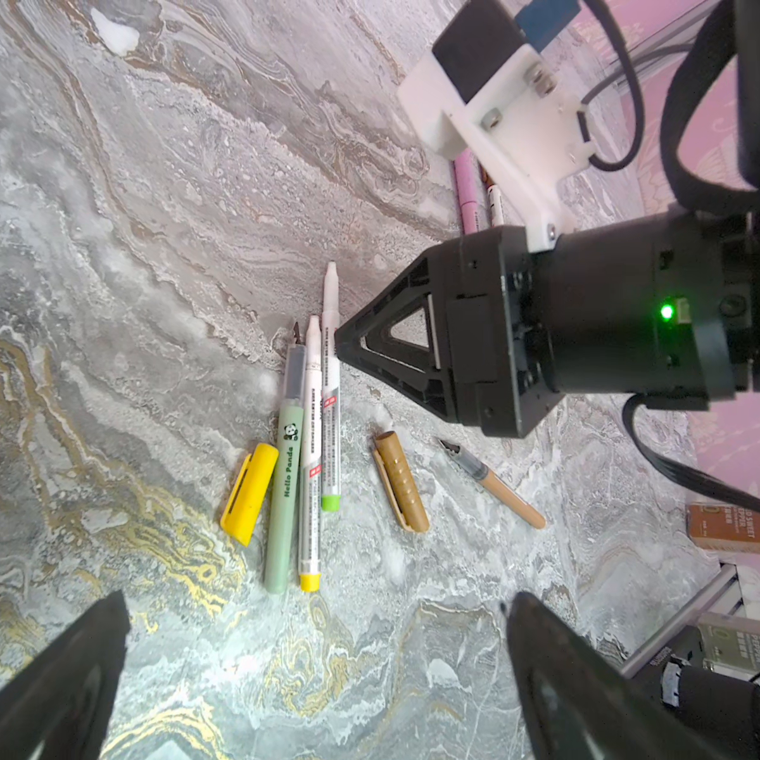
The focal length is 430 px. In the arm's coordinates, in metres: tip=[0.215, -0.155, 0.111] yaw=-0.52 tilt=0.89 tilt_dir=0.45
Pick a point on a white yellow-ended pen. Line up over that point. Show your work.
White yellow-ended pen: at (311, 447)
Spot straight below the gripper: (167, 556)
Gap right in the picture: about 0.066 m
Gap up in the picture: about 0.044 m
Picture right, in the arm's axes = (cos(yaw), sin(yaw)) = (cos(-0.52), sin(-0.52)) = (0.868, -0.497)
Picture up, in the arm's axes = (-sin(yaw), cos(yaw)) = (0.497, 0.868)
Move = gap right * picture right + gap up * picture up = 0.066 * (0.868, -0.497) + 0.044 * (0.497, 0.868) = (0.079, 0.005) m
New position = tip + move = (0.215, -0.155) + (0.079, 0.005) = (0.294, -0.150) m
Distance to move = sqrt(0.079^2 + 0.005^2) = 0.079 m
Already lined up (within 0.02 m)? 0.079 >= 0.02, so no
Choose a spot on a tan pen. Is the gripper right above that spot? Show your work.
Tan pen: at (463, 457)
Spot straight below the gripper: (167, 556)
Gap right in the picture: about 0.186 m
Gap up in the picture: about 0.042 m
Picture right, in the arm's axes = (cos(yaw), sin(yaw)) = (cos(-0.52), sin(-0.52)) = (0.868, -0.497)
Picture up, in the arm's axes = (-sin(yaw), cos(yaw)) = (0.497, 0.868)
Move = gap right * picture right + gap up * picture up = 0.186 * (0.868, -0.497) + 0.042 * (0.497, 0.868) = (0.182, -0.056) m
New position = tip + move = (0.215, -0.155) + (0.182, -0.056) = (0.397, -0.211) m
Distance to move = sqrt(0.182^2 + (-0.056)^2) = 0.190 m
Lined up (within 0.02 m)? 0.190 >= 0.02, so no
